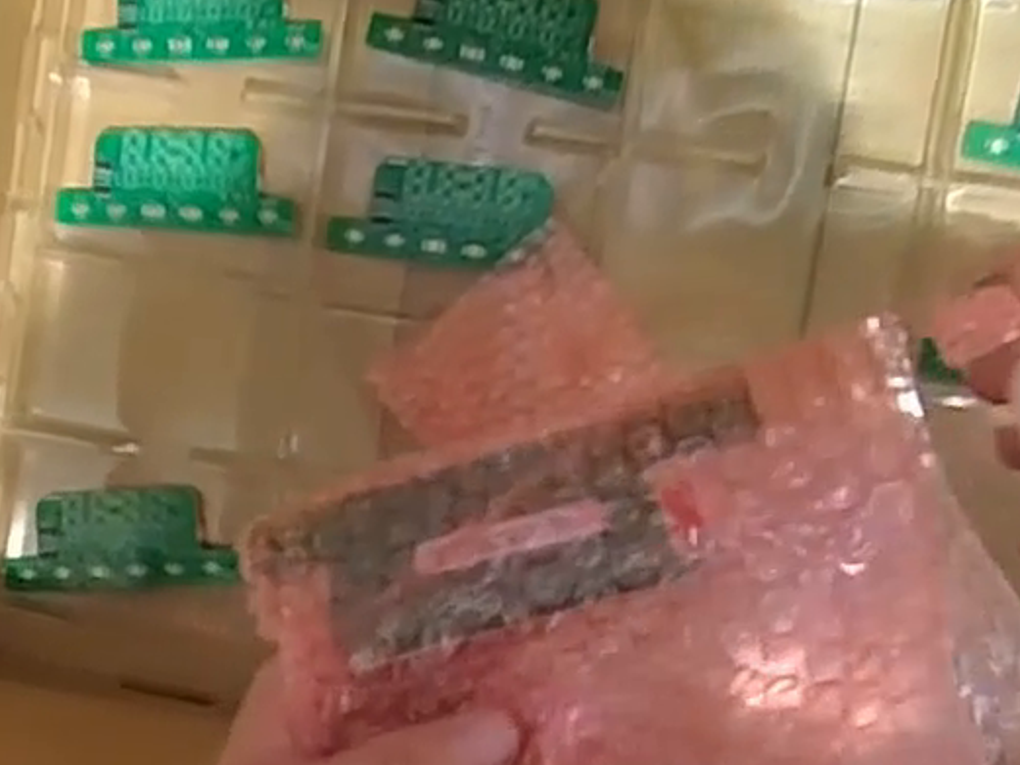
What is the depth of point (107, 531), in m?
0.74
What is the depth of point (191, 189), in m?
0.72
